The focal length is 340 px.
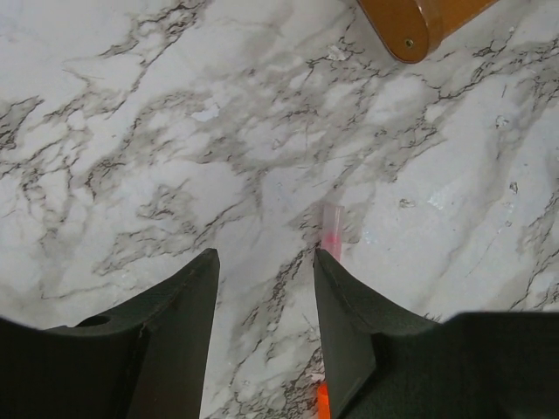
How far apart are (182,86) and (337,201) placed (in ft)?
0.38

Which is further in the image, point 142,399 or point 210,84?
point 210,84

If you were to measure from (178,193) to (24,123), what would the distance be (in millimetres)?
90

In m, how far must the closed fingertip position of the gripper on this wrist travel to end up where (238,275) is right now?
0.07

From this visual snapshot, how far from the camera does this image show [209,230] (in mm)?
205

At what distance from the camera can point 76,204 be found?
0.19m

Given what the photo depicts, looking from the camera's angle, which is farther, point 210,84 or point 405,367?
point 210,84

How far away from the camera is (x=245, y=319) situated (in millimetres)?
213

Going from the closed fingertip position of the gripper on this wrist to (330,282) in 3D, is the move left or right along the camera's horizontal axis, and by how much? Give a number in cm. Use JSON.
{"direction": "right", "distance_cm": 2.1}

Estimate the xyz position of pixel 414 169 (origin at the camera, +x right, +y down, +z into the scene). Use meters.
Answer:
(0.086, -0.029, 0.221)

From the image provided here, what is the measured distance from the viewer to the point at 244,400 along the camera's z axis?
0.22 m

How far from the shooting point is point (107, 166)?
19.3cm

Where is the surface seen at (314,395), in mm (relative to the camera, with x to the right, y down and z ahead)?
(21, 120, 225)

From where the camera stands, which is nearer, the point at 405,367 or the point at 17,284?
the point at 405,367

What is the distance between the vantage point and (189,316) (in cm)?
10.1

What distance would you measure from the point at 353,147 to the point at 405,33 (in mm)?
69

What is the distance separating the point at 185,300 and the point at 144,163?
0.408 feet

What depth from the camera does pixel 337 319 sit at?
0.09 meters

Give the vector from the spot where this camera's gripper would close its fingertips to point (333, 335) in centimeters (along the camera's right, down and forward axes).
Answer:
(2.1, 1.6, -5.1)

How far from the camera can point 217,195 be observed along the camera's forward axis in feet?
0.67

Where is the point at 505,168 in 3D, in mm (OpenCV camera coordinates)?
(152, -31, 232)

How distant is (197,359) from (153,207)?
0.370 feet

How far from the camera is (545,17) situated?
0.23 metres

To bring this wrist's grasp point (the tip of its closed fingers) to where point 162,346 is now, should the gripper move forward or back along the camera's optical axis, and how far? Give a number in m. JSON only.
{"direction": "back", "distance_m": 0.070}

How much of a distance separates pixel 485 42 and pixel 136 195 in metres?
0.24
